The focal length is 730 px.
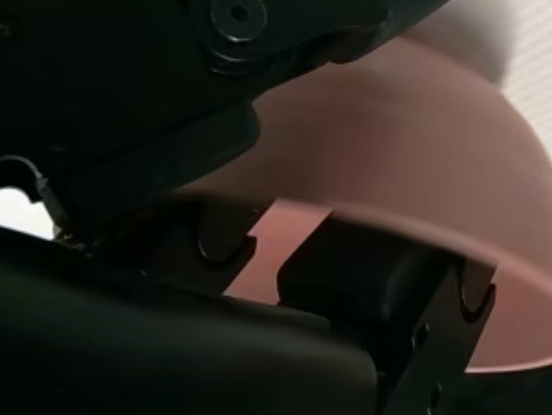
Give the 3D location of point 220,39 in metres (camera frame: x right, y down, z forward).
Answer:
(-0.006, -0.020, 0.086)

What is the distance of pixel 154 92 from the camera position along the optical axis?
0.084 meters

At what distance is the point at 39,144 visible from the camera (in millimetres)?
79

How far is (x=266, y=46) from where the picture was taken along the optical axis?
0.088 metres

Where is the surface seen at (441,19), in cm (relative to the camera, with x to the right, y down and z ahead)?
(4.0, -4.6, 17.2)

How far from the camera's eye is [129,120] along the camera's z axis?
0.083 meters

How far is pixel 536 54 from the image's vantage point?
184 mm

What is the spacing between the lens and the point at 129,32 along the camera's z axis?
3.24 inches

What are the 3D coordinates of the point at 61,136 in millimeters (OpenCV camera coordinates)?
(-22, -8, 80)

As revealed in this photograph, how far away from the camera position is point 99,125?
0.081 metres

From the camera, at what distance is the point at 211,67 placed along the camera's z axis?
8.6cm

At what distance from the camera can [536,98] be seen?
205 millimetres
